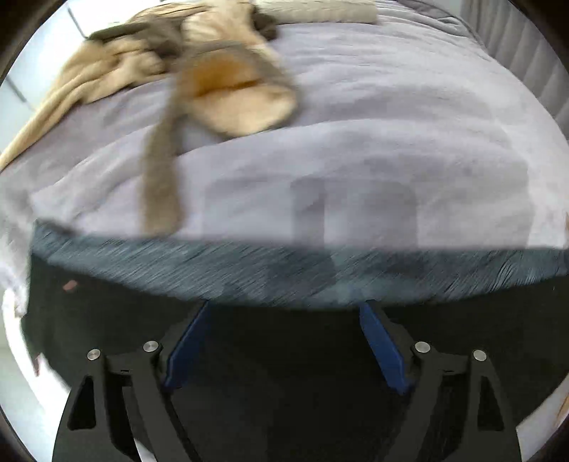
The lilac blanket at (356, 149) is at a depth of 15.1 centimeters.
Straight-line distance, the lilac blanket at (356, 149) to the tan striped garment at (213, 82): 16.3 centimeters.
From the viewpoint of this photo, the tan striped garment at (213, 82) is 17.4 centimeters away.
Along the camera's viewing axis, pixel (118, 184) is 18.9 centimeters out.
From the lens, pixel (180, 107) is about 17.7 centimeters away.
From pixel (228, 210) to pixel (180, 107) it is 13.6 centimeters.
For pixel (334, 79) versus pixel (444, 245), the deeper object is pixel (334, 79).
Pixel (118, 184) and pixel (201, 373) are 21.7 centimeters apart.
